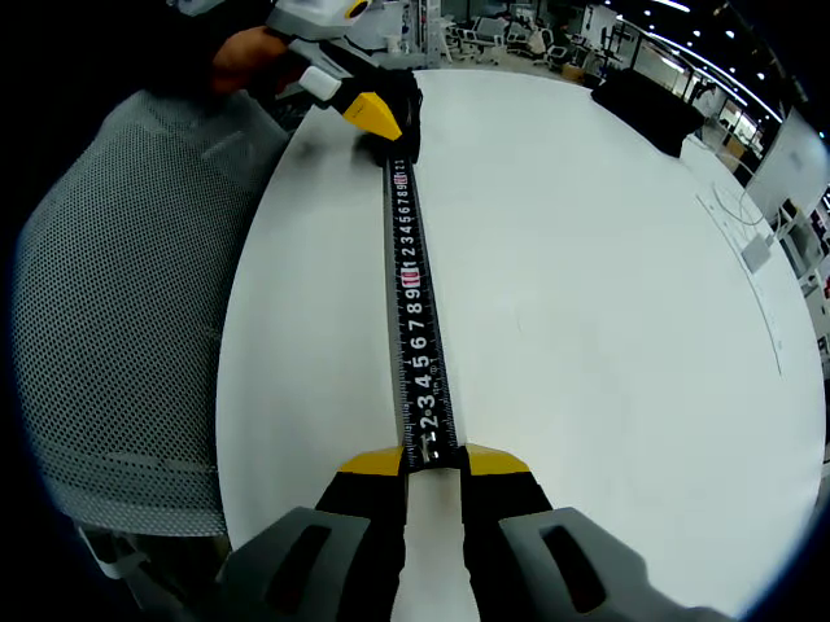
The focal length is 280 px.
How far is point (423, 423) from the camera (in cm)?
12.1
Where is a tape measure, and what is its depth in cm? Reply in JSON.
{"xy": [422, 388], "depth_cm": 12.9}
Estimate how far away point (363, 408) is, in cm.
13.8
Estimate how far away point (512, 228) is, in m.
0.187
